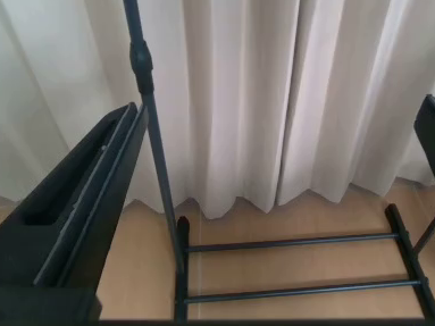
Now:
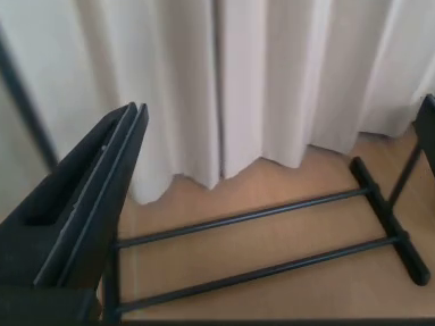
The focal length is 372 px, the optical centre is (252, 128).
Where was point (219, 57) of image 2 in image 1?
[290, 120]
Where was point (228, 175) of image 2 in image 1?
[281, 203]
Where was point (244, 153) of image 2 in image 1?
[296, 184]
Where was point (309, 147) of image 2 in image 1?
[351, 185]
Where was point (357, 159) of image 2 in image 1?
[392, 205]
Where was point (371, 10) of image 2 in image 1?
[419, 95]
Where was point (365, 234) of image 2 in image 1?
[390, 273]
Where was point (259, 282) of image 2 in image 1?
[296, 298]
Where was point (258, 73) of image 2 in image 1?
[318, 130]
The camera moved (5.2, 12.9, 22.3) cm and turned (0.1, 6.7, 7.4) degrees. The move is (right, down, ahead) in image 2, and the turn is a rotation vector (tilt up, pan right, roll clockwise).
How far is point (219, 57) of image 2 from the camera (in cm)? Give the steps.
Same point in image 1: (290, 120)
Lens distortion: small
Corrected for the turn = (290, 120) rotated by (-0.1, -6.7, -7.4) degrees = (245, 119)
Shift in y = 119 - 57 = 62 px
Pixels from centre = 119 - 128 = -9 px
Depth = (focal length * move down - pixels from centre * move ahead) / shift = (372 * 12.9 - (-9) * 22.3) / 62 = (4798.8 - (-200.7)) / 62 = 4999.5 / 62 = 80.6 cm
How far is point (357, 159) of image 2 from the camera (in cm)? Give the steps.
Same point in image 1: (392, 205)
Lens distortion: small
Corrected for the turn = (392, 205) rotated by (-0.1, -6.7, -7.4) degrees = (353, 188)
Shift in y = 188 - 159 = 29 px
Pixels from centre = 188 - 128 = 60 px
Depth = (focal length * move down - pixels from centre * move ahead) / shift = (372 * 12.9 - 60 * 22.3) / 29 = (4798.8 - 1338) / 29 = 3460.8 / 29 = 119.3 cm
